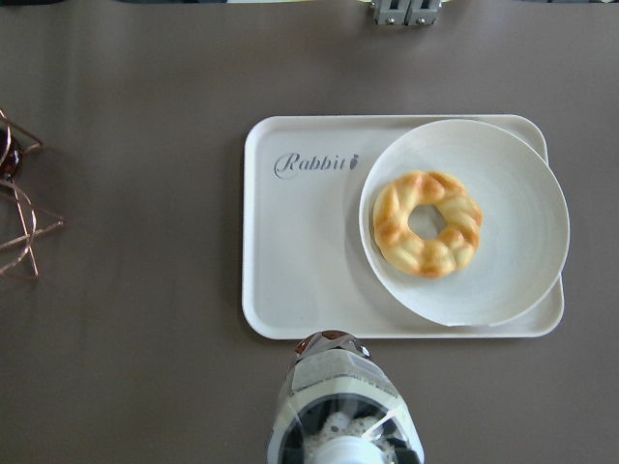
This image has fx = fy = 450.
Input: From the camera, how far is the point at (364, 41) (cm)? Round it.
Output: 49cm
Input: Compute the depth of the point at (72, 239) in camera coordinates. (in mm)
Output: 450mm
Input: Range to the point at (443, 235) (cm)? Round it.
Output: 42cm
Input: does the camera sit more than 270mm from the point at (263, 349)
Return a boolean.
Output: true
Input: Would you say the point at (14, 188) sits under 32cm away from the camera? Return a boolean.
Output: false
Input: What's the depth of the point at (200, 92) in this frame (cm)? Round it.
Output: 48cm
